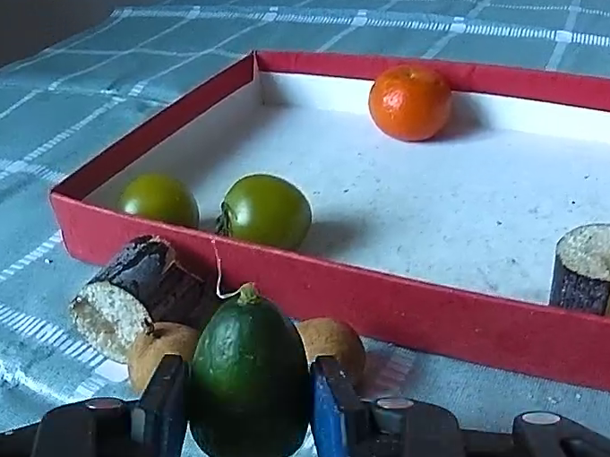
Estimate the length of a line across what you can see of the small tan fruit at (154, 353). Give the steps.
True size ≈ 2.5 cm
Edge pixels: (128, 371), (192, 328)
Size in pixels = sqrt((192 - 128)^2 + (371 - 328)^2) = 77 px
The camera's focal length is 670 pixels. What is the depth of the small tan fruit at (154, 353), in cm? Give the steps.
Distance from the camera = focal length * true size / size in pixels = 670 * 2.5 / 77 = 21.8 cm
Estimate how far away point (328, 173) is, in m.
0.327
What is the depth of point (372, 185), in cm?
31.3
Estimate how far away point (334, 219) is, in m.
0.293
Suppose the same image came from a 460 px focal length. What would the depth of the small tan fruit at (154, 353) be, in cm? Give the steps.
Distance from the camera = focal length * true size / size in pixels = 460 * 2.5 / 77 = 14.9 cm
